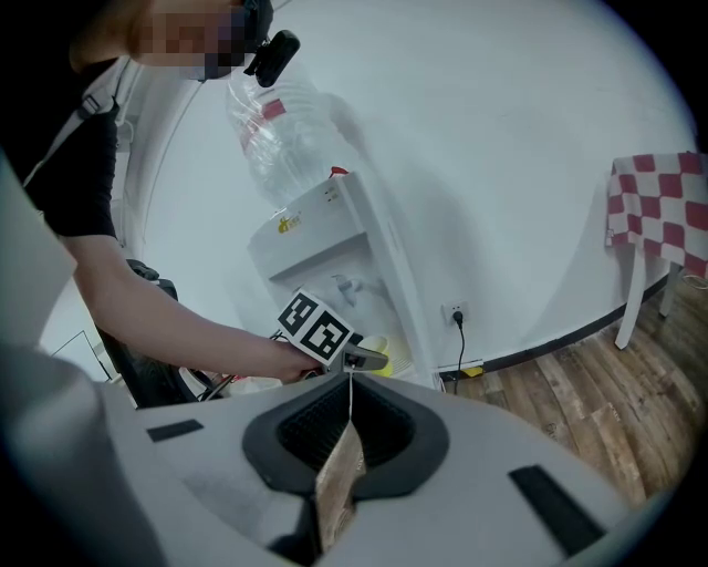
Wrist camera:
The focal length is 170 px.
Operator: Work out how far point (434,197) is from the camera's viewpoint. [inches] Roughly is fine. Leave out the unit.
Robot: 16
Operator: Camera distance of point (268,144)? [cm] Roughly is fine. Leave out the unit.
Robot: 28
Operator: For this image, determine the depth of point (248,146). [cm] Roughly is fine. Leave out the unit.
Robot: 30
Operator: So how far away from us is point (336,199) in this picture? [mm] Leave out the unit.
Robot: 240
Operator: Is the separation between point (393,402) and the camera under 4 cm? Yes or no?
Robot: no
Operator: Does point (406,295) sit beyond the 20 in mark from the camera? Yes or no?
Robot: no
